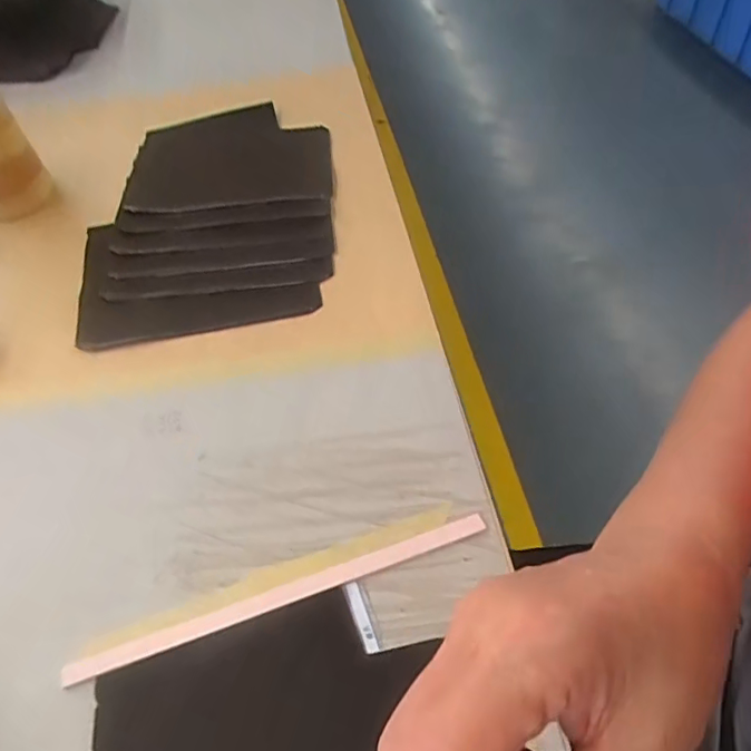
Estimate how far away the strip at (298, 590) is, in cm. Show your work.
Endpoints: (62, 678), (482, 521)
True size ≈ 22.7 cm
Apparent size = sqrt((482 - 62)^2 + (678 - 521)^2) = 448 px
Focal length ≈ 620 px
Distance = focal length * true size / apparent size = 620 * 22.7 / 448 = 31.4 cm
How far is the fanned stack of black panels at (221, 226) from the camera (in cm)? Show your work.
Endpoints: (86, 234), (334, 233)
True size ≈ 20.1 cm
Apparent size = sqrt((334 - 86)^2 + (234 - 233)^2) = 248 px
Distance = focal length * true size / apparent size = 620 * 20.1 / 248 = 50.2 cm
